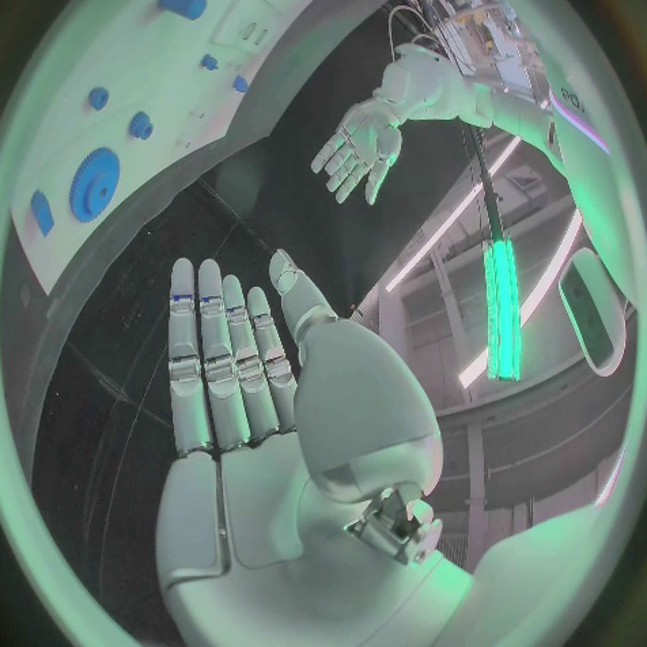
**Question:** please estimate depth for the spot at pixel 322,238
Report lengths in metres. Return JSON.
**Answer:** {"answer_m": 1.080}

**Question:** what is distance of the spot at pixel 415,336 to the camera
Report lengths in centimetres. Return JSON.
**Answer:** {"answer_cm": 266.4}

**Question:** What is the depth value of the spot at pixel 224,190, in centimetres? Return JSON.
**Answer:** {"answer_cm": 74.3}

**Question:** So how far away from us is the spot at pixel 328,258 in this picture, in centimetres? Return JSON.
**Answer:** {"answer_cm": 117.2}

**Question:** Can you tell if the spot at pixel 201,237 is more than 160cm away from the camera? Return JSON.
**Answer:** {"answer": false}

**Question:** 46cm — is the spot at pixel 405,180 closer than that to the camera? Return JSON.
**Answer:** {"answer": false}

